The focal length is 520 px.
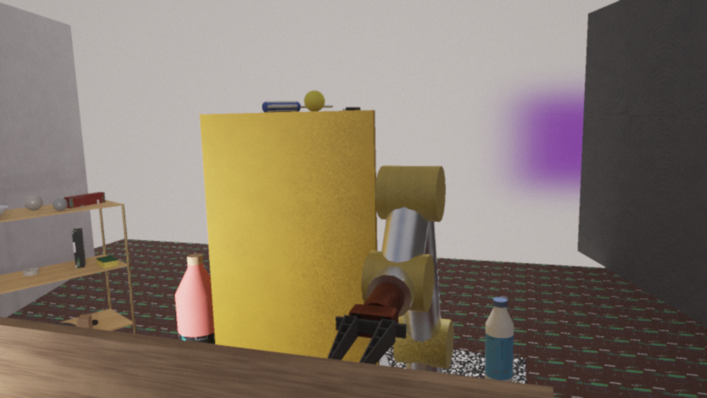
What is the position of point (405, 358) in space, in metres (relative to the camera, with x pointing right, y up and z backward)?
(0.098, -0.298, -0.983)

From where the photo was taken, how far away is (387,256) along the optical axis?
32.92 inches

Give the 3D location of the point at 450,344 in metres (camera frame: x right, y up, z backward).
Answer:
(0.187, -0.279, -1.005)

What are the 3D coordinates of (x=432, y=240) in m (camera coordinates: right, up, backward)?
(0.134, -0.070, -0.887)

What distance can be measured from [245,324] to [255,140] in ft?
1.128

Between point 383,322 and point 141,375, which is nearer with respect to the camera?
point 141,375

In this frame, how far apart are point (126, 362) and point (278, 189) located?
1.420 feet

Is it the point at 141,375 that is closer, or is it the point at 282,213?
the point at 141,375

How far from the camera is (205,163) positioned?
0.935 meters

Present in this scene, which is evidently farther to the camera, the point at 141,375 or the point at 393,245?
the point at 393,245

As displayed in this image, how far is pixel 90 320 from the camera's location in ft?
7.939

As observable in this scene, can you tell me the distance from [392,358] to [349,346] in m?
0.658

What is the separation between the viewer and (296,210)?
37.32 inches

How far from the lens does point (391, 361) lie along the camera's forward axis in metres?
1.268

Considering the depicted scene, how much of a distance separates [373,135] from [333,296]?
30.6cm

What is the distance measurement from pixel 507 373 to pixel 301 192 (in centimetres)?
61.0

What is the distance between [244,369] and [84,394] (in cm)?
21.7

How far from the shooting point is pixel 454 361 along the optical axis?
126.0 centimetres

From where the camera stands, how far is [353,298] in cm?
97.4

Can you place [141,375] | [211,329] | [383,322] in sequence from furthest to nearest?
[211,329]
[383,322]
[141,375]

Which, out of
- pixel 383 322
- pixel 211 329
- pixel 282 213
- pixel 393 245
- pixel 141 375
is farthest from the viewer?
pixel 211 329

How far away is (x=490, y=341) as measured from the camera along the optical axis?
44.67 inches

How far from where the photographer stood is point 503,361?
112.9cm
